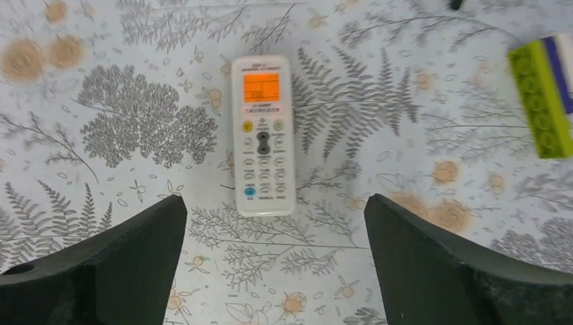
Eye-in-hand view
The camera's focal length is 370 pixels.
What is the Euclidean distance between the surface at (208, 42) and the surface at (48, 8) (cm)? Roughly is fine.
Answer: approximately 15 cm
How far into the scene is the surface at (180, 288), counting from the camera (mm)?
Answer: approximately 315 mm
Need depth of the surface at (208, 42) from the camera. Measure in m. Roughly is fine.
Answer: approximately 0.32 m
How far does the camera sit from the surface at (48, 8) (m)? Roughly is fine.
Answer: approximately 0.32 m
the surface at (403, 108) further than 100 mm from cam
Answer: yes
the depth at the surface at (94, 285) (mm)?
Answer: approximately 77 mm
